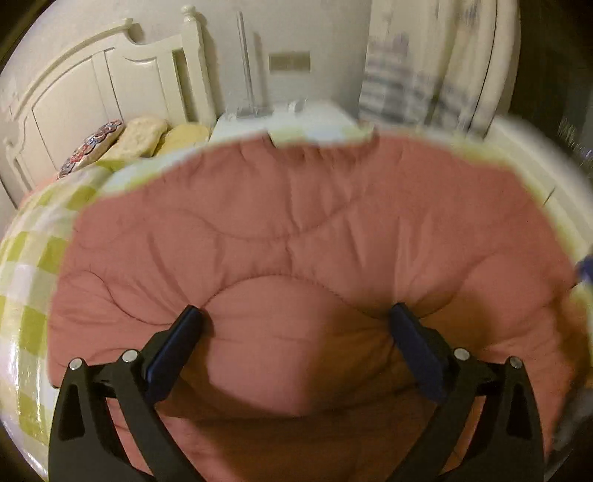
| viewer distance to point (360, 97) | 28 in |
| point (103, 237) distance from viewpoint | 6 in |
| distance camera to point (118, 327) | 4 in |
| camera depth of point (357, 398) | 4 in |
